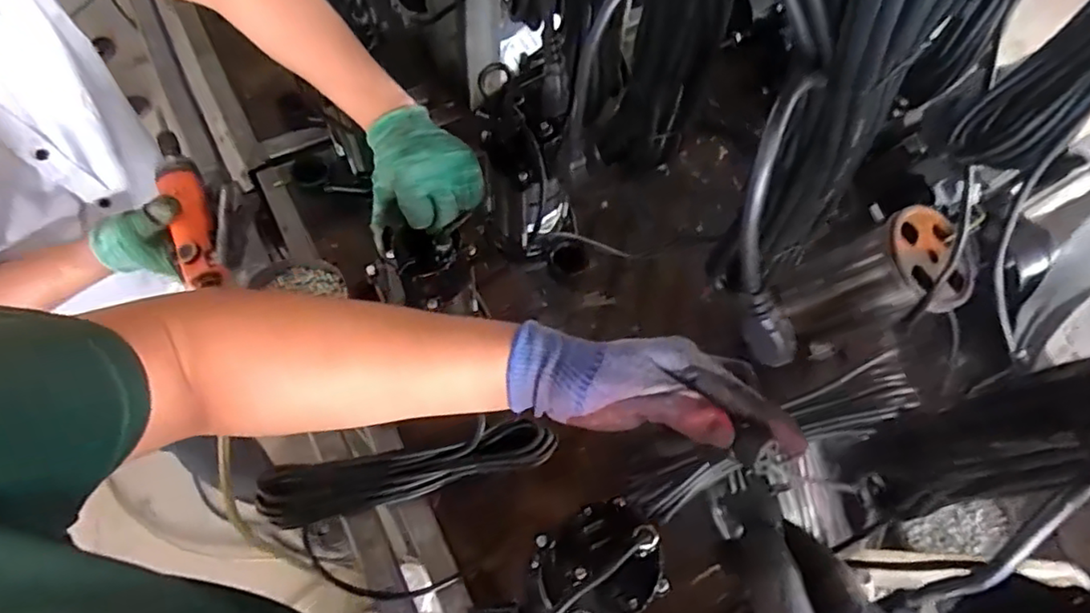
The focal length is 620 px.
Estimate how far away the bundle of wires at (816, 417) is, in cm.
72.1
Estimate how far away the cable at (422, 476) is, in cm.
73.0
